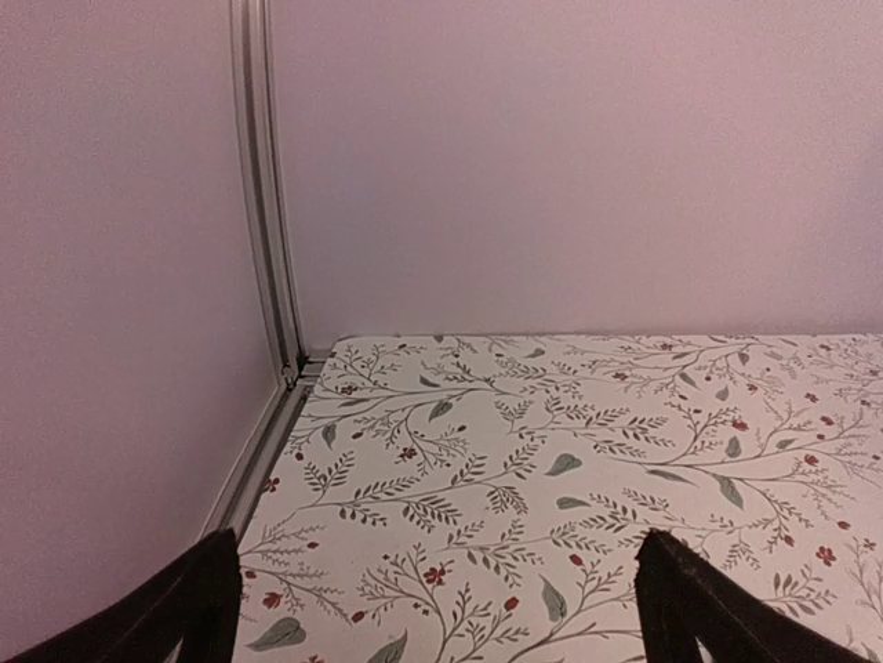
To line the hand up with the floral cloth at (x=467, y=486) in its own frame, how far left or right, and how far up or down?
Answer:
Right: 0.020 meters; down: 0.151 meters.
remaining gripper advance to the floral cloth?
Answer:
Around 0.175 meters.
